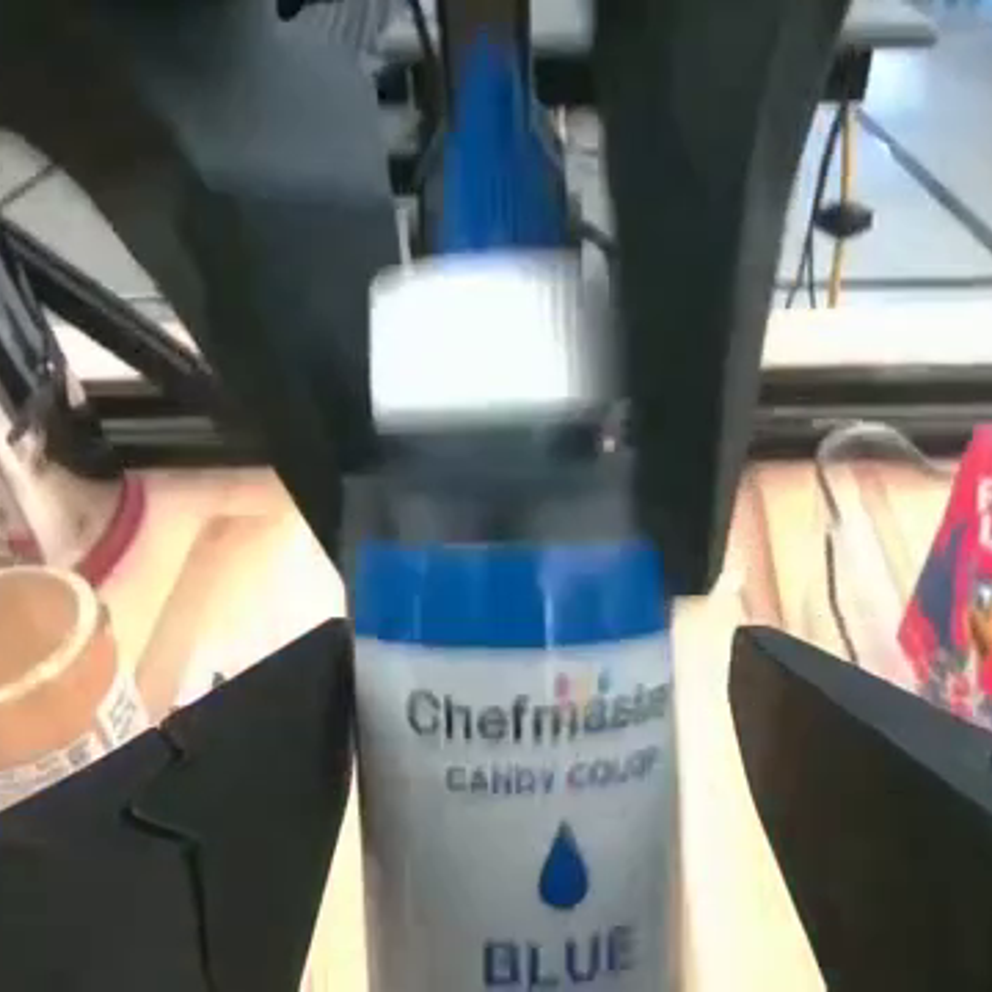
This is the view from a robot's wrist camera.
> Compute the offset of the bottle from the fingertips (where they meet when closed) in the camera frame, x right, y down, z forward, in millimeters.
[-9, -13, -28]
